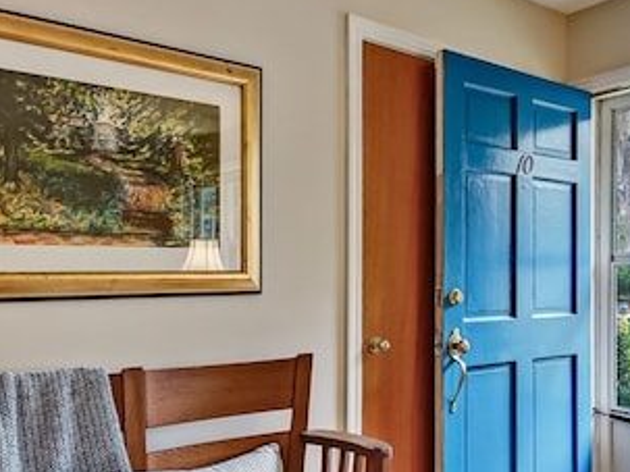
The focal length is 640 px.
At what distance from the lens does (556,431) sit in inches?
96.5

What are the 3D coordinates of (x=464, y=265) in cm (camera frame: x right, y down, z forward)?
(54, 11, 224)

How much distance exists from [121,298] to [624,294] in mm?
2031

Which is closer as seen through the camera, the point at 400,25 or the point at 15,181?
the point at 15,181

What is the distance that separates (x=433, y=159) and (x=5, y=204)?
4.50 ft

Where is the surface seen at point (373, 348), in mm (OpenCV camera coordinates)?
(203, 385, 2157)

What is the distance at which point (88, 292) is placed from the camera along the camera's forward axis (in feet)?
5.47

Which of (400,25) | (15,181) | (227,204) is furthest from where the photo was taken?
(400,25)

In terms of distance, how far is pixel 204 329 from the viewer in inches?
72.2

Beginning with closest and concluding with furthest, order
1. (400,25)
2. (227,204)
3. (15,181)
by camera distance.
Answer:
(15,181), (227,204), (400,25)

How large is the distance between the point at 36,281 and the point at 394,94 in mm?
1297

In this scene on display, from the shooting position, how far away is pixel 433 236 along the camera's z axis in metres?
2.32

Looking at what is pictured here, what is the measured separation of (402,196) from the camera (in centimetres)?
228

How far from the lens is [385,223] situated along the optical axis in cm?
222

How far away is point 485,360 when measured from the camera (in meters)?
2.25

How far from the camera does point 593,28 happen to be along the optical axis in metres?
2.73

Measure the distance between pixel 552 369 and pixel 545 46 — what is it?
1.39 metres

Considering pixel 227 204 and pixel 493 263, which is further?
pixel 493 263

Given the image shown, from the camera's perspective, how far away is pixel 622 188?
266 centimetres

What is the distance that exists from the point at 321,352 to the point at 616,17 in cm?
188

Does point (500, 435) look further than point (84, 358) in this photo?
Yes

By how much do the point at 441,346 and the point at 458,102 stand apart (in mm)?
854

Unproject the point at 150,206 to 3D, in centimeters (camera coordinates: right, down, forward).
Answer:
(-42, -7, 177)
